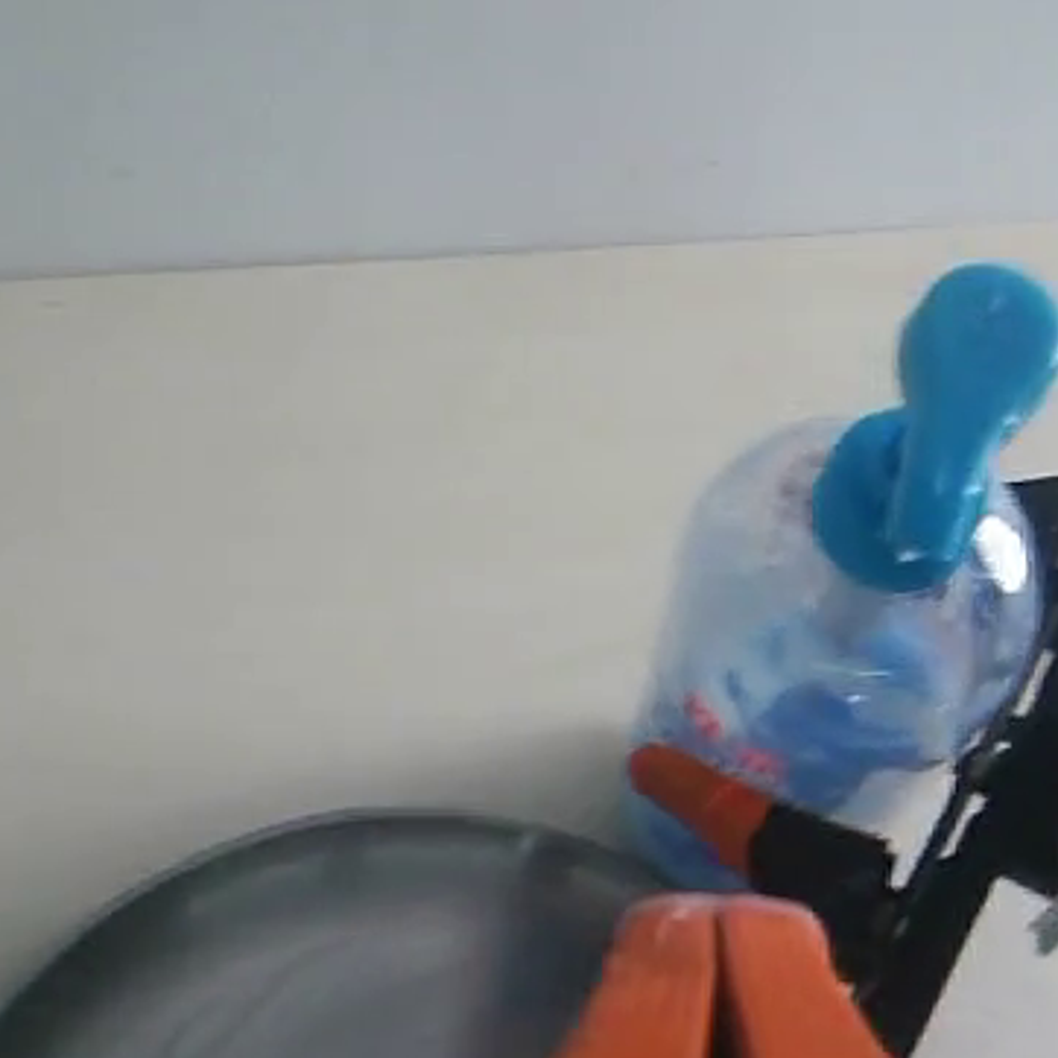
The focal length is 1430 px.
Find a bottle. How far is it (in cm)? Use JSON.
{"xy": [857, 591], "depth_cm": 30.2}
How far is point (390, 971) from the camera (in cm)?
41.3
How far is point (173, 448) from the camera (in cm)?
49.7
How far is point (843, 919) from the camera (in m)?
0.332
